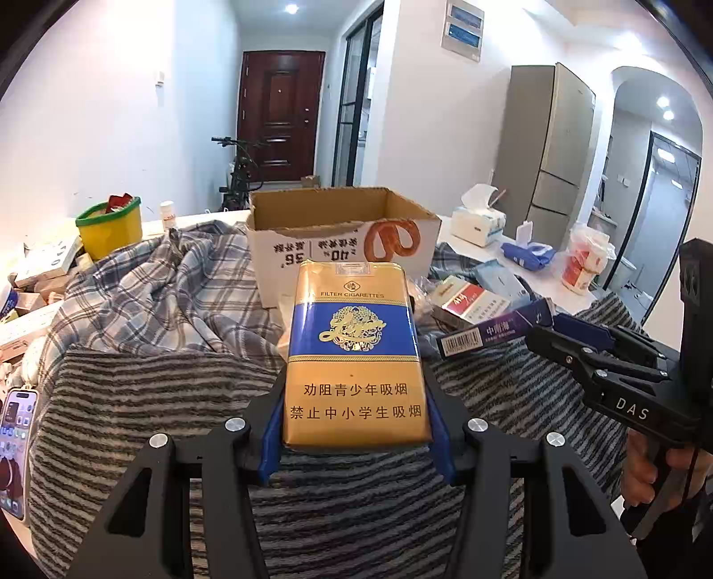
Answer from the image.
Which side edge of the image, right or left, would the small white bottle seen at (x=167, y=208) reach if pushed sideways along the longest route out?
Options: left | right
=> right
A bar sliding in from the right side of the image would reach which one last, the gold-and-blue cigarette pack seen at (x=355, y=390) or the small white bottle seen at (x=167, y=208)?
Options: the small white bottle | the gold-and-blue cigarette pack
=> the small white bottle
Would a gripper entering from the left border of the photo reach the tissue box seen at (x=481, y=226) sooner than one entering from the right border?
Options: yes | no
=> no
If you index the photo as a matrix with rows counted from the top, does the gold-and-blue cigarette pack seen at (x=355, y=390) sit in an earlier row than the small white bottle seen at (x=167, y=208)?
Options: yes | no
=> no
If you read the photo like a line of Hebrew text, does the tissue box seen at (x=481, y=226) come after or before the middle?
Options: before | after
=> before
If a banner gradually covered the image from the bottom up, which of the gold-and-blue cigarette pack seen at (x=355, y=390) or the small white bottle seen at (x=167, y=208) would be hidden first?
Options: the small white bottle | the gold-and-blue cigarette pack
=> the gold-and-blue cigarette pack
